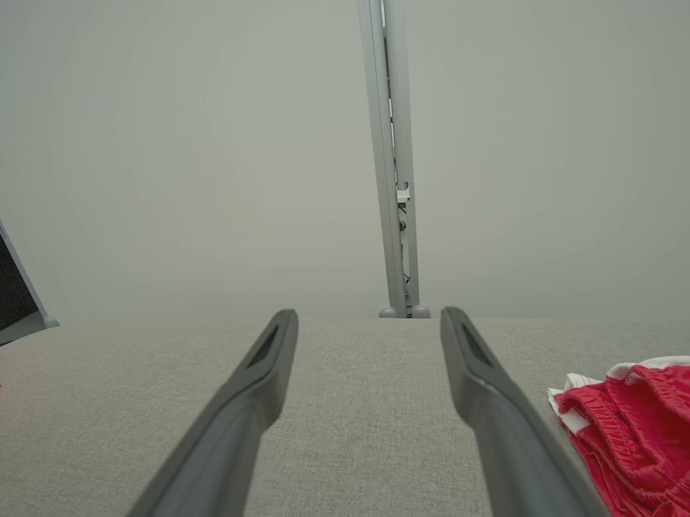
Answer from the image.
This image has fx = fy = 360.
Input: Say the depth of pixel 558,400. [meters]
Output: The depth of pixel 558,400 is 0.267 m.
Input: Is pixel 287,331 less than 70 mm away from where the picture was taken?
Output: no
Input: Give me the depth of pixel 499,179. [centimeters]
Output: Measured from the camera, pixel 499,179 is 61.0 cm away.
